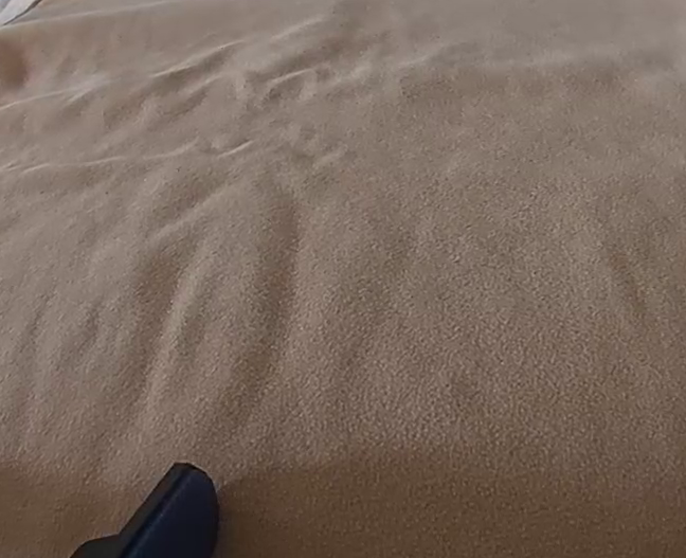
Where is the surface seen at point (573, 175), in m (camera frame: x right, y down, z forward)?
(0.060, -0.028, 0.162)

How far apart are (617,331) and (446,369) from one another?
0.121ft

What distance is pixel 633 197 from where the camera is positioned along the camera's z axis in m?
0.153

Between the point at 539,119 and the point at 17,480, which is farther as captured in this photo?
the point at 539,119

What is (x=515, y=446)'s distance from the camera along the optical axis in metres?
0.115

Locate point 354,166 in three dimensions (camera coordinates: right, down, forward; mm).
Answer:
(3, -31, 180)

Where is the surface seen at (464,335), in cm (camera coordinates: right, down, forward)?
(2.5, 1.2, 13.5)

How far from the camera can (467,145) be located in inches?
7.00

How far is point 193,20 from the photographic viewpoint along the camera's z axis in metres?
0.271

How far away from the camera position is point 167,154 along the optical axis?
202mm

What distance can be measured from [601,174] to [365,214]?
0.063 meters

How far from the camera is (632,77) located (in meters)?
0.190

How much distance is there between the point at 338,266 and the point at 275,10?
6.16 inches

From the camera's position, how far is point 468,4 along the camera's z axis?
0.241 metres

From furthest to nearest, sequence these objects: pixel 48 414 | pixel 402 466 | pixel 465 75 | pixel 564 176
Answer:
pixel 465 75
pixel 564 176
pixel 48 414
pixel 402 466

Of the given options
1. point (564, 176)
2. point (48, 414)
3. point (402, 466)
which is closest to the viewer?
point (402, 466)

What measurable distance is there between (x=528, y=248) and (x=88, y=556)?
11.3 centimetres

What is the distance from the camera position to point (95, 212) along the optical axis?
0.619 feet

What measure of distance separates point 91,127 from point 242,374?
135mm

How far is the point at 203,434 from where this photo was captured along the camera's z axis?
0.130 m

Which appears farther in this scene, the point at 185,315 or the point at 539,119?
the point at 539,119

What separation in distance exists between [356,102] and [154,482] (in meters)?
0.130
